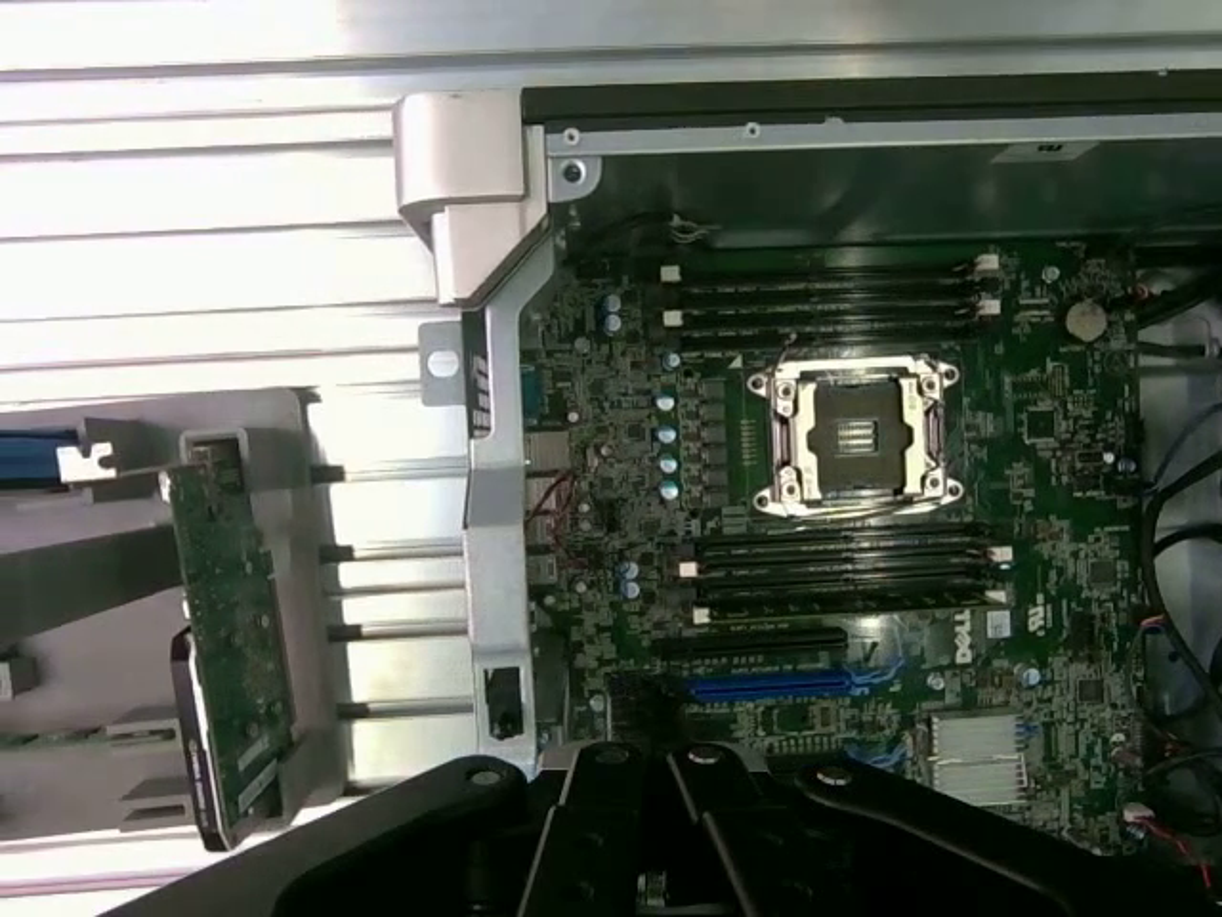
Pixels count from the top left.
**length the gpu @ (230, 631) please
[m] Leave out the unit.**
0.164

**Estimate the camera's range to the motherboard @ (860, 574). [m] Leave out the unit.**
0.359

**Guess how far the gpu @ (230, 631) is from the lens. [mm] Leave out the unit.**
311

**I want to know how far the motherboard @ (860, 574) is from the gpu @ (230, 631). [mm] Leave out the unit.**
283

